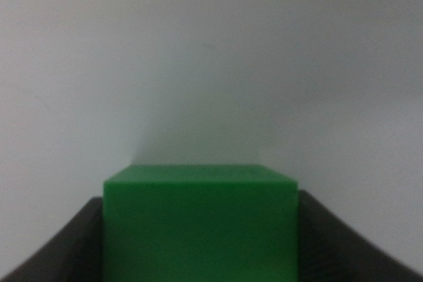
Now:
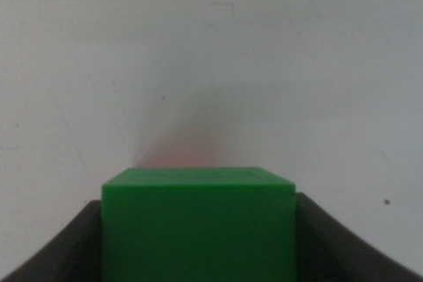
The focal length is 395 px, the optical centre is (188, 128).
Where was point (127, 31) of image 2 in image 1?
out of view
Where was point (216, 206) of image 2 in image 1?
moved
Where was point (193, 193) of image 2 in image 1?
moved
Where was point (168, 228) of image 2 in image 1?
moved
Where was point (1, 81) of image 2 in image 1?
out of view
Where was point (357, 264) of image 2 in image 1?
on the gripper
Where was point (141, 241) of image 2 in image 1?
moved
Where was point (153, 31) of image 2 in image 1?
out of view
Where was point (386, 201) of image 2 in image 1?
out of view
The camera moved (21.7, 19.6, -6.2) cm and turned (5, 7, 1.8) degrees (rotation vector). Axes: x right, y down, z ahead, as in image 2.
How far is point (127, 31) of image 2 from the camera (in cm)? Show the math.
Match in image 1: out of view, so can't triangulate
Estimated depth ≈ 23.1 cm
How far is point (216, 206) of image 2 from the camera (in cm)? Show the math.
Match in image 1: it moved, so can't triangulate
Estimated depth ≈ 11.5 cm
